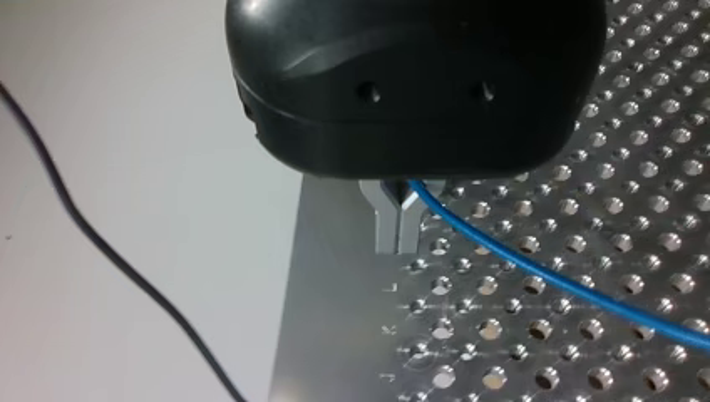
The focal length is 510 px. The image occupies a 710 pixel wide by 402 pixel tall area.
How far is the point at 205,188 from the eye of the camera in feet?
0.92

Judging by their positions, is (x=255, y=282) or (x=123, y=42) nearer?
(x=255, y=282)

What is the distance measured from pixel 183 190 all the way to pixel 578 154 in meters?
0.21

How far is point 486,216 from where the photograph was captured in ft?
0.81

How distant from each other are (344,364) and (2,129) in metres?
0.28

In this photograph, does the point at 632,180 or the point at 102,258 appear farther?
the point at 102,258

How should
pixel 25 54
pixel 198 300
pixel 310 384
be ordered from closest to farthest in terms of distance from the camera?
pixel 310 384
pixel 198 300
pixel 25 54

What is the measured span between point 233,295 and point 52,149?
0.17 metres

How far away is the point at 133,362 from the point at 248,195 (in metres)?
0.10

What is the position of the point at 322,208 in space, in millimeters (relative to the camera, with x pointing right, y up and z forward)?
(-20, 4, 262)

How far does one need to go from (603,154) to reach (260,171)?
17.9cm

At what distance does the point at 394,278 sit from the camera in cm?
23.5

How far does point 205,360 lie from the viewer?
0.23 metres

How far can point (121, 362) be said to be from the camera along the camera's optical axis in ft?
0.76

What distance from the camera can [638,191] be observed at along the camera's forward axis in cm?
24.2

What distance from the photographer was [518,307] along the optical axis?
220 millimetres

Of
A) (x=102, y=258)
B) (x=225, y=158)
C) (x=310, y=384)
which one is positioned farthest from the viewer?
(x=225, y=158)

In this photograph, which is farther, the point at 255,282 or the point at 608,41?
the point at 608,41

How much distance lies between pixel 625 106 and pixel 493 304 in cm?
13.6

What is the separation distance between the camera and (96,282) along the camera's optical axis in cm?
25.9

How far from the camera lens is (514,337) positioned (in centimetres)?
21.3

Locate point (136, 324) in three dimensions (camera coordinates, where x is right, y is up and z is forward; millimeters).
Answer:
(-106, -51, 242)

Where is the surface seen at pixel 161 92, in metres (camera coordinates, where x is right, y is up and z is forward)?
(-0.129, 0.080, 0.330)
